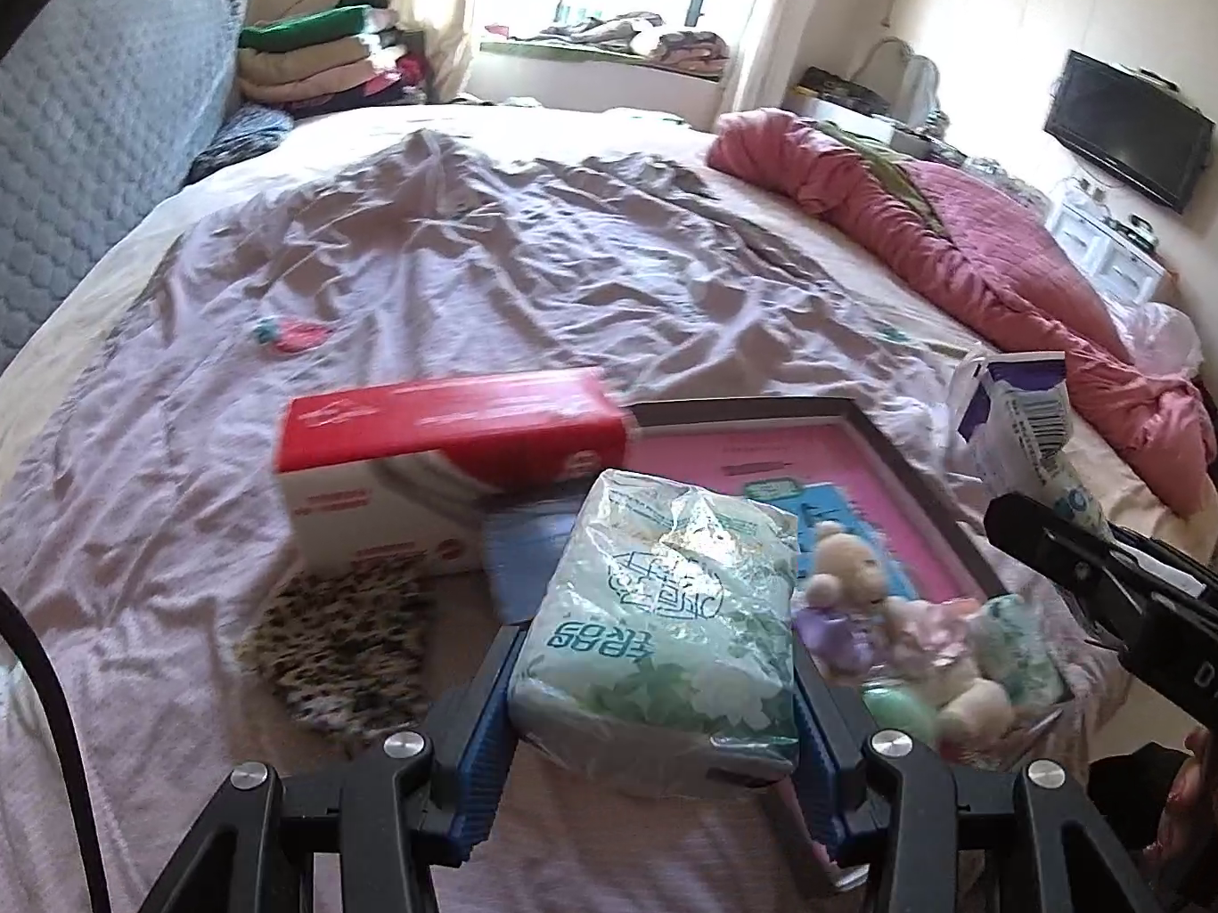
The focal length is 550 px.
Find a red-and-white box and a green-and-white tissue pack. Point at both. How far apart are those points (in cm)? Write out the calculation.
Red-and-white box: at (386, 471), depth ≈ 22.4 cm
Green-and-white tissue pack: at (653, 676), depth ≈ 9.1 cm
Difference across the image ≈ 12.6 cm
Depth difference = 22.4 − 9.1 = 13.3 cm
Straight-line distance = √(difference across the image² + depth difference²) = √(12.6² + 13.3²) = 18.3 cm
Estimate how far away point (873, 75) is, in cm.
246.2
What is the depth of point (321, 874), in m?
0.152
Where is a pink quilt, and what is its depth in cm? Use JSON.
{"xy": [1000, 274], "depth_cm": 74.5}
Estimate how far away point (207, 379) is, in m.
0.323
